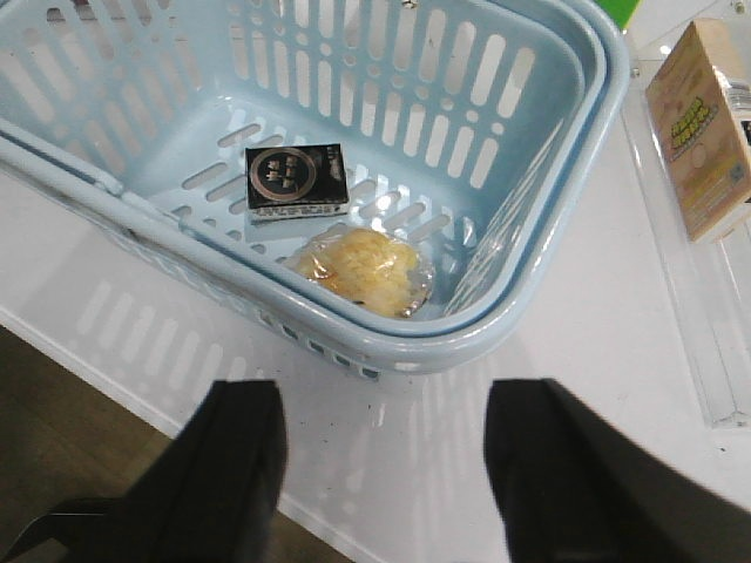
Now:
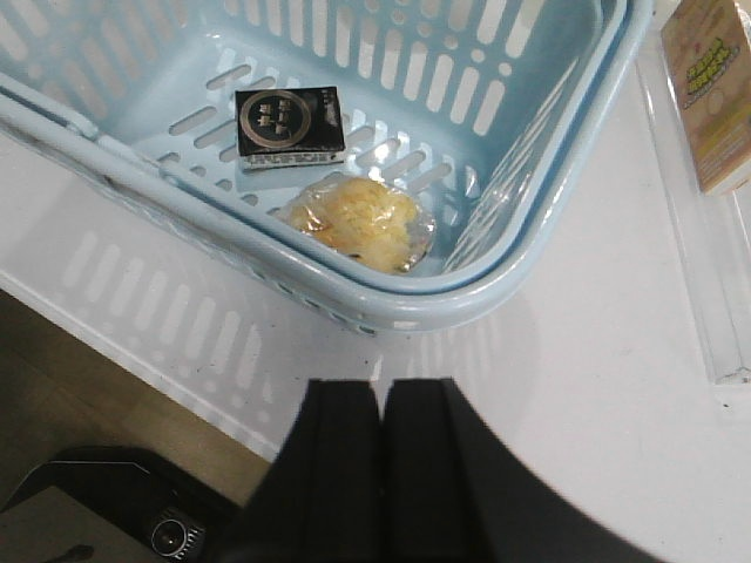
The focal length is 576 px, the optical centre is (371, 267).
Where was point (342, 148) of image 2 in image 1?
[345, 200]
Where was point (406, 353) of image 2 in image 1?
[408, 398]
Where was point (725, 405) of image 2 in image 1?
[722, 449]
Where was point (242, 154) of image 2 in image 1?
[251, 206]
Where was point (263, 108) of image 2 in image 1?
[272, 164]
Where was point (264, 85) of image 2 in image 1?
[272, 142]
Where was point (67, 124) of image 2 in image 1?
[95, 182]
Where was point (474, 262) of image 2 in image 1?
[471, 306]
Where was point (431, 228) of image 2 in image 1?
[430, 275]
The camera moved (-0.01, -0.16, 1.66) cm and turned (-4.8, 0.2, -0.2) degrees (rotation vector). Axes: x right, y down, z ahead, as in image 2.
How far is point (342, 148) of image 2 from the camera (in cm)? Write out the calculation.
Same point in image 1: (345, 200)
Lens distortion: small
With the camera's turn undone = (345, 200) rotated by (4.8, -0.2, 0.2) degrees = (343, 150)
Parallax in y = 150 - 148 = 2 px, too small to triangulate
Depth ≈ 40.6 cm
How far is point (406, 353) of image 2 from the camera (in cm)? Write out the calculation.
Same point in image 1: (408, 398)
Lens distortion: small
With the camera's turn undone = (408, 398) rotated by (4.8, -0.2, 0.2) degrees = (405, 348)
Parallax in y = 348 - 353 = -5 px, too small to triangulate
Depth ≈ 38.8 cm
